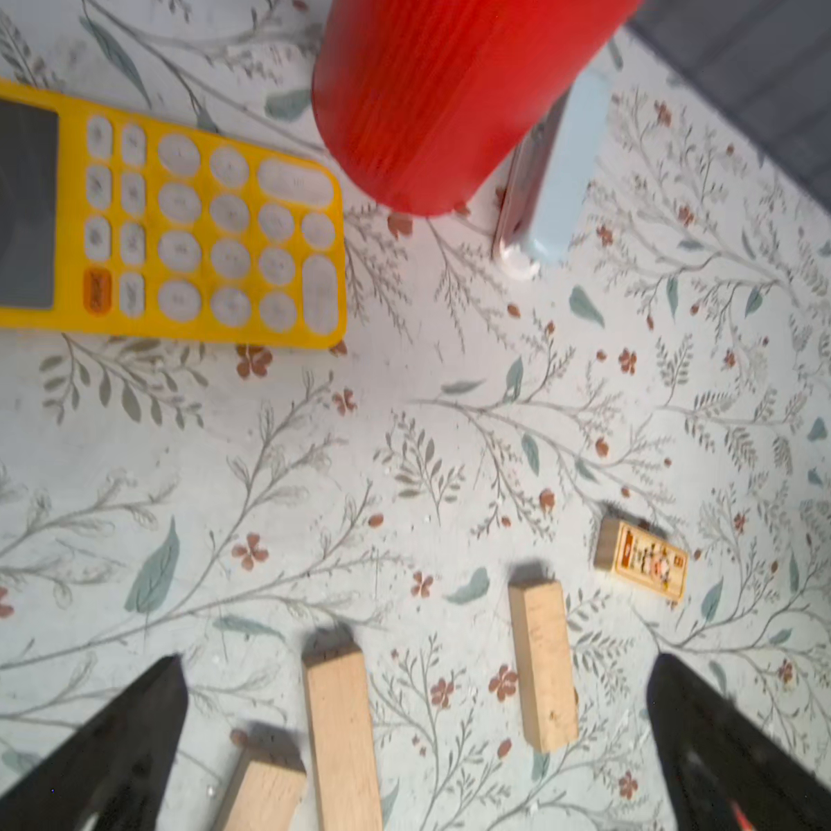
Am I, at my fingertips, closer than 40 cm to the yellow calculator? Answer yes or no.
yes
